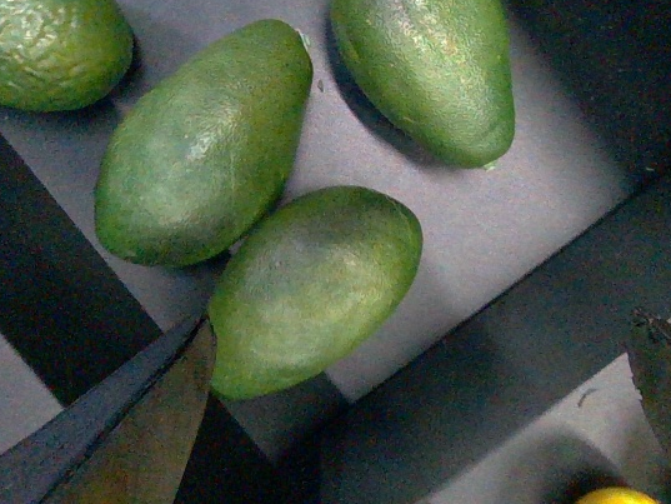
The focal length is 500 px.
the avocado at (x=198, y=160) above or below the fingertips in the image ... Above.
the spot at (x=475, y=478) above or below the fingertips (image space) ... Below.
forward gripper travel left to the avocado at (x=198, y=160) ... 2.4 in.
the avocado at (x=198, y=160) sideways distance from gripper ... 2.3 in left.
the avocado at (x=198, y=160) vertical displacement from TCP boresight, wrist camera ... 0.3 in up.
